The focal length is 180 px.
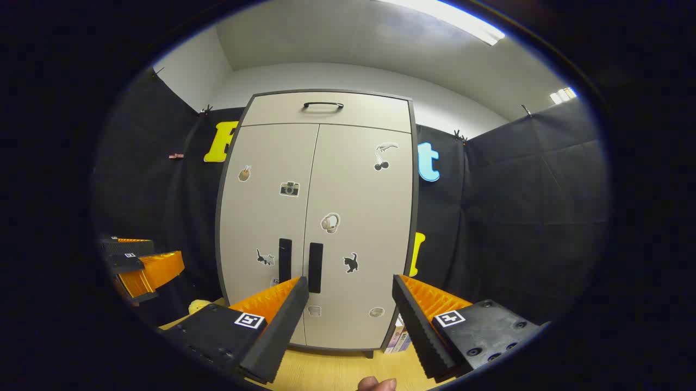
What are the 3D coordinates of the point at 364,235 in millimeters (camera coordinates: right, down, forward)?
(37, 104, 431)

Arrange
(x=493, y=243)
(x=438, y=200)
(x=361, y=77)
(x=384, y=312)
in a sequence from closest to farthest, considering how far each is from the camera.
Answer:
(x=384, y=312)
(x=493, y=243)
(x=438, y=200)
(x=361, y=77)

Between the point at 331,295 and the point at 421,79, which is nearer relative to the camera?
the point at 331,295

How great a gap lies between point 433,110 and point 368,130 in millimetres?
1216

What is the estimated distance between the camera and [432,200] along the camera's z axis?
0.908 metres

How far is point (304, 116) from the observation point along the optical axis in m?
0.464

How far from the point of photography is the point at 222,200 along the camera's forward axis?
44.3 centimetres

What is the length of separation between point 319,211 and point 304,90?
0.476 metres

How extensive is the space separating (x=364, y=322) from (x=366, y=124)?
68.7cm

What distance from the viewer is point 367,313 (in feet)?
1.339

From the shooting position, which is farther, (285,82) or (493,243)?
(285,82)

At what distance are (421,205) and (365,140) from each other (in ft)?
1.997

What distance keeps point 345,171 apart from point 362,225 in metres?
0.162

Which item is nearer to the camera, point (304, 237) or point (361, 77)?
point (304, 237)

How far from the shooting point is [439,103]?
4.188 feet

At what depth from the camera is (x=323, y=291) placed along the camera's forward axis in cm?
41.2

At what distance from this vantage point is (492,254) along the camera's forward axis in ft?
1.953

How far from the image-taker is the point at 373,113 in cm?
48.0

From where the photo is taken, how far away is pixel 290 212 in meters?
0.437

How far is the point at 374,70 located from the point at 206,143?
1.712m

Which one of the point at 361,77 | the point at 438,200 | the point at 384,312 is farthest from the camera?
the point at 361,77

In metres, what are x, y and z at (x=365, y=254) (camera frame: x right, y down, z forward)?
(0.042, 0.159, 0.426)

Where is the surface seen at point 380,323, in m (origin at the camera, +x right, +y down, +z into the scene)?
(0.097, 0.437, 0.407)
